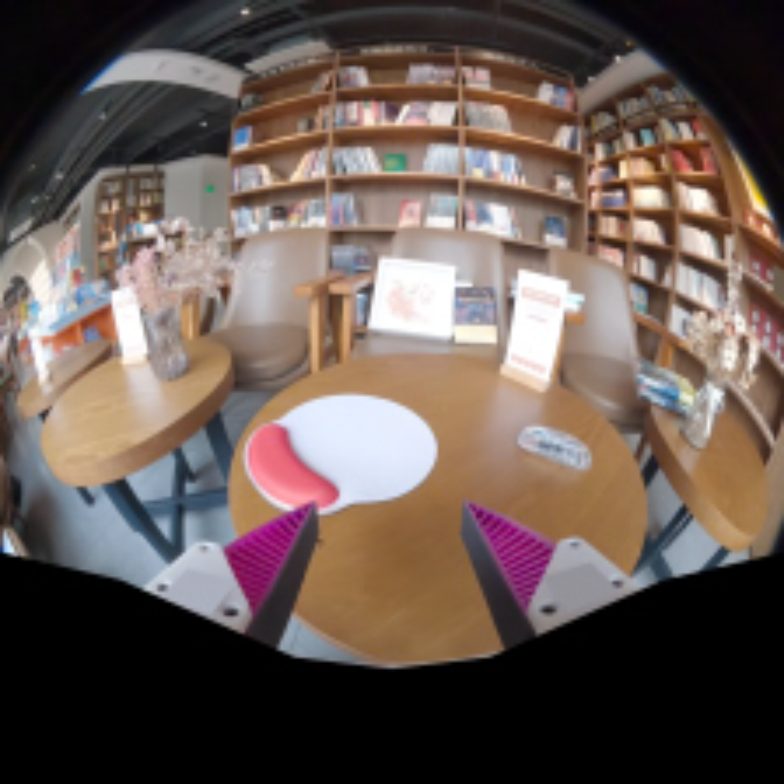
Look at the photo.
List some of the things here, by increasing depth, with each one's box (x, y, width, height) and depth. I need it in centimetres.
1. round wooden side table: [228, 354, 420, 311]; 23.6 cm
2. white and red mouse pad: [245, 396, 193, 118]; 38.6 cm
3. clear plastic object: [518, 427, 74, 42]; 39.1 cm
4. glass vase: [144, 308, 45, 74]; 48.9 cm
5. white sign stand: [500, 270, 70, 122]; 55.4 cm
6. book: [455, 287, 42, 56]; 105.8 cm
7. brown leather chair: [550, 248, 98, 186]; 106.2 cm
8. brown leather chair: [329, 228, 179, 132]; 109.8 cm
9. white framed picture: [368, 256, 87, 84]; 110.0 cm
10. brown leather chair: [210, 228, 130, 164]; 122.0 cm
11. book: [542, 217, 25, 31]; 172.5 cm
12. book: [385, 154, 21, 18]; 173.9 cm
13. book: [399, 200, 21, 28]; 195.5 cm

